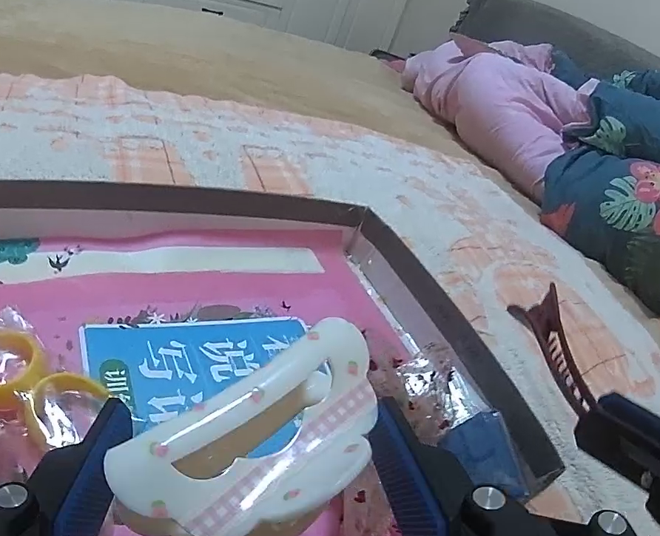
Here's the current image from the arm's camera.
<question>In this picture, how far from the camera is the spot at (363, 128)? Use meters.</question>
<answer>around 0.680 meters</answer>
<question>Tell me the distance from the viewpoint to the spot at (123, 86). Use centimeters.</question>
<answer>around 44.0 centimeters</answer>
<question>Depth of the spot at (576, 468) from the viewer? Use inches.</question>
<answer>around 9.8 inches</answer>
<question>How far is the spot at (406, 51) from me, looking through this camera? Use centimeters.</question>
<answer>around 269.0 centimeters</answer>
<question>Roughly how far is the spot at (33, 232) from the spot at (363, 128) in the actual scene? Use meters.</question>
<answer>around 0.548 meters</answer>
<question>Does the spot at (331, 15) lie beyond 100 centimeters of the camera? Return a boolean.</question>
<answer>true</answer>
